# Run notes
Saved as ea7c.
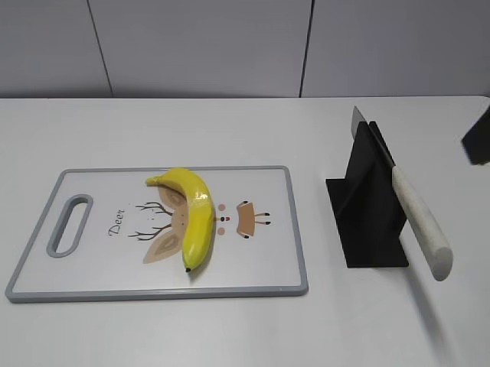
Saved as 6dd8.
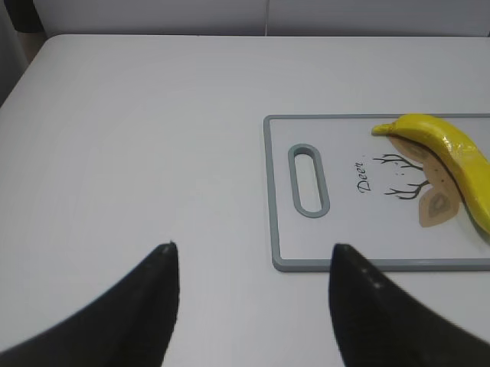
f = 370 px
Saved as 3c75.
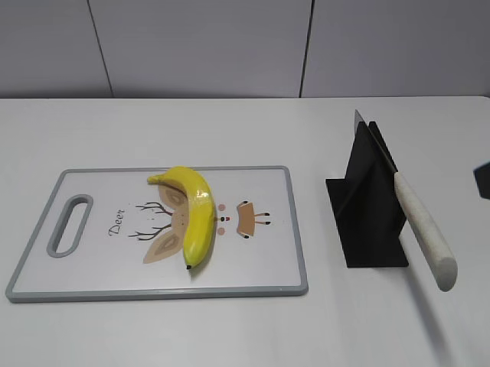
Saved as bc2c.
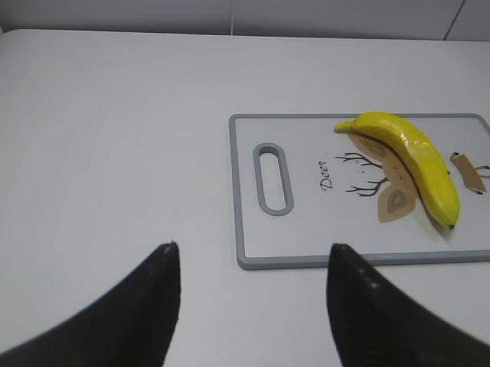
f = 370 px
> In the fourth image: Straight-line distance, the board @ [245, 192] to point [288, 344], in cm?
16.7
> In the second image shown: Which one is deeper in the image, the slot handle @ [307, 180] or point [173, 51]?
point [173, 51]
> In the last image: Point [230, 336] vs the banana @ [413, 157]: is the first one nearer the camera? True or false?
true
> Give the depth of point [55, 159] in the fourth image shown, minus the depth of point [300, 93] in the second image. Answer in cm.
-10.0
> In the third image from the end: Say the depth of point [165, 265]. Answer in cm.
10.1
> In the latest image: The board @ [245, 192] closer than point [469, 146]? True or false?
true
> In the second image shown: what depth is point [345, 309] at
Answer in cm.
10.4
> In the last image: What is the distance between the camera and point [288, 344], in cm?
32.9
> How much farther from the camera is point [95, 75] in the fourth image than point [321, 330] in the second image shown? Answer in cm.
23.6
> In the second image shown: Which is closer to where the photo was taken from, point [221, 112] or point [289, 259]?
point [289, 259]
